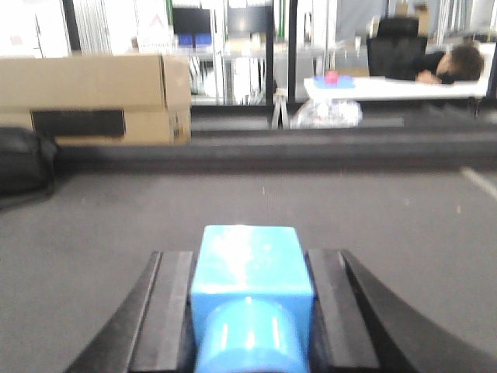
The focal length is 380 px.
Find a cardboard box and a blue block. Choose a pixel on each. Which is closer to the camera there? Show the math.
Cardboard box: at (132, 81), depth: about 92.5 cm
Blue block: at (252, 294), depth: about 8.9 cm
Depths: 8.9 < 92.5
Closer to the camera: blue block
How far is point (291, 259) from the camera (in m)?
0.10
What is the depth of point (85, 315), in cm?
51.8
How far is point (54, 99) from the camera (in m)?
0.95
